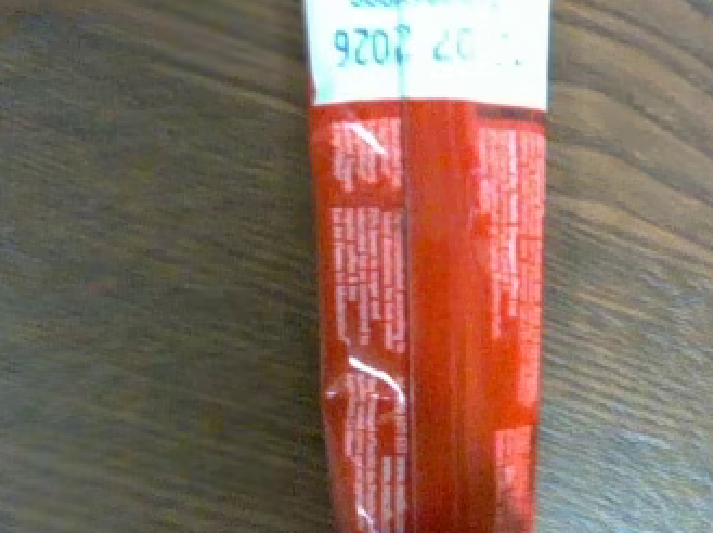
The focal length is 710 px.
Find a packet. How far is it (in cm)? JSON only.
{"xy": [428, 5], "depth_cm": 8.6}
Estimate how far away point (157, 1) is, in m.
0.091
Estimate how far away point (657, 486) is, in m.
0.106
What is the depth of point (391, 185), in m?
0.086
